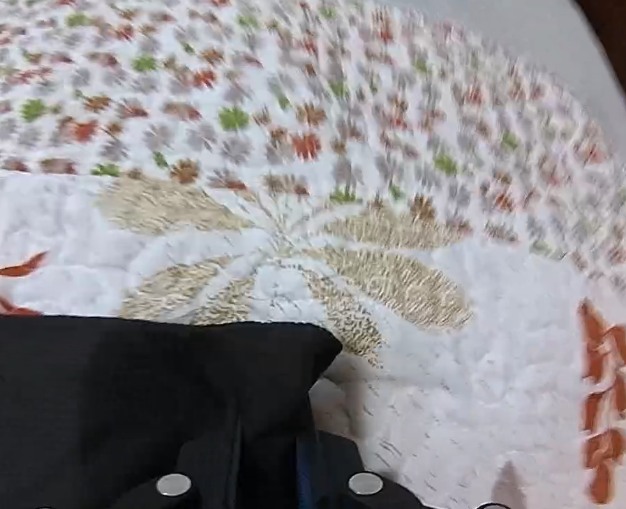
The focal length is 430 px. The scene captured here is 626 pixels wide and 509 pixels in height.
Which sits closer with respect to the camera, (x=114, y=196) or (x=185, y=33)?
(x=114, y=196)

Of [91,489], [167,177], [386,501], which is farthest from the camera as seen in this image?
[167,177]

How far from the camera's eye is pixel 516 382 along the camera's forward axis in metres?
0.164

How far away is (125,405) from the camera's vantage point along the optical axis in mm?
124

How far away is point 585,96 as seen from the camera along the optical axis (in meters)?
0.288

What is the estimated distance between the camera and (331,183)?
0.184 metres

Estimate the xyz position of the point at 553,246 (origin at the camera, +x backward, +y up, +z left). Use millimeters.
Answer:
(-201, 7, -128)

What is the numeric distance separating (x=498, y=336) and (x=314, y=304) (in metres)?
0.083

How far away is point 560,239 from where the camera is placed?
20.5cm

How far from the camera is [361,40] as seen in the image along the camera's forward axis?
0.234 metres

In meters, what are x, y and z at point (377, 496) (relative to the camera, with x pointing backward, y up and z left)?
(-0.070, -0.045, -0.013)

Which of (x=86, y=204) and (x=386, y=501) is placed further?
(x=86, y=204)

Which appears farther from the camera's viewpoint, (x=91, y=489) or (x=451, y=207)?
(x=451, y=207)

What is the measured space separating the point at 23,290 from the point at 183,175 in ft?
0.268

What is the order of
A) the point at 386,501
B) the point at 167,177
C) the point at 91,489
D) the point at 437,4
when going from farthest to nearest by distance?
the point at 437,4, the point at 167,177, the point at 91,489, the point at 386,501

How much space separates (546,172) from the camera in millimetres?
224

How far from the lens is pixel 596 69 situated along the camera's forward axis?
1.066 ft

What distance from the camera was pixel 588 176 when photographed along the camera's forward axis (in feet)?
0.781

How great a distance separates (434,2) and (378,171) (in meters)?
0.193

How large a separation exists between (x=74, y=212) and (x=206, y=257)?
0.061 m

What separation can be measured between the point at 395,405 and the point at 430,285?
2.05 inches

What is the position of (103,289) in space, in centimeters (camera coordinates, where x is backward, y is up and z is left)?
(-14.6, -1.2, 7.8)

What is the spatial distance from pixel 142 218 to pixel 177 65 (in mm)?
92
